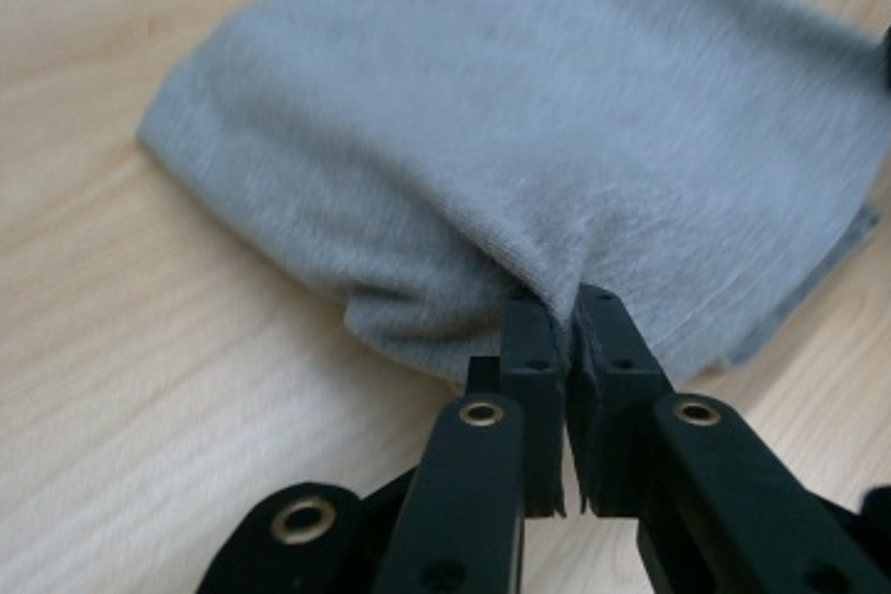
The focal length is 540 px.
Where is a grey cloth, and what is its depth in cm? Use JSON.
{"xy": [454, 149], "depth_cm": 16.0}
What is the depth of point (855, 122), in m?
0.19
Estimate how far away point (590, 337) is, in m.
0.09
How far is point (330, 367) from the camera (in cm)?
17.0
